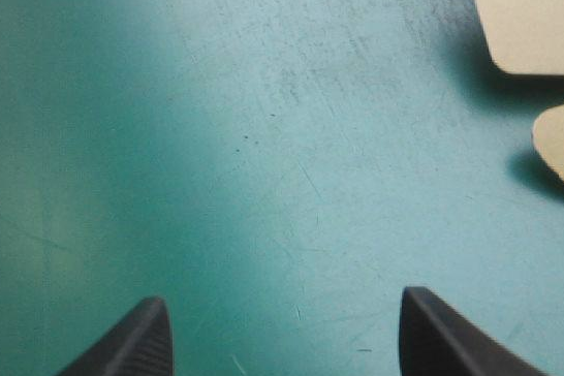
Tell me whether the jaws would still fall short of the box at column 556, row 20 once pushed 50 cm along their axis. -> no
Give me the in-plane correction for aiming the gripper at the box at column 556, row 20. [cm] Leave out the unit. Positive means left and up. -> (-22.8, +5.7)
